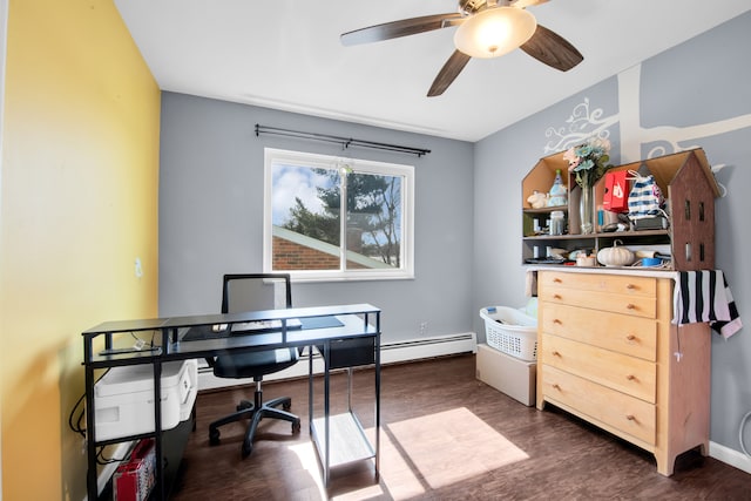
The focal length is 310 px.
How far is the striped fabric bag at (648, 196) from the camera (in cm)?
188.7
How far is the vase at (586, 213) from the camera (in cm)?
226.4
